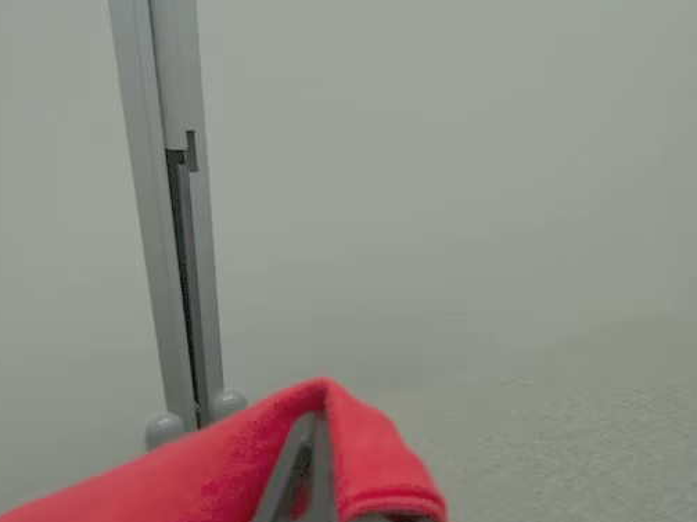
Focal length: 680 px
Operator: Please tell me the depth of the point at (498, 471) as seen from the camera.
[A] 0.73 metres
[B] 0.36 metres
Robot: B
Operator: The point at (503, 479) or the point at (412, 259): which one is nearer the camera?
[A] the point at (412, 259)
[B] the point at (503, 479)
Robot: B
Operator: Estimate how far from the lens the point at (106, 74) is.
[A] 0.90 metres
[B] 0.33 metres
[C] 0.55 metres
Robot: C
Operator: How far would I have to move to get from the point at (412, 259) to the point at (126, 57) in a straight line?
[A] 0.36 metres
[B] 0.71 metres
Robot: A
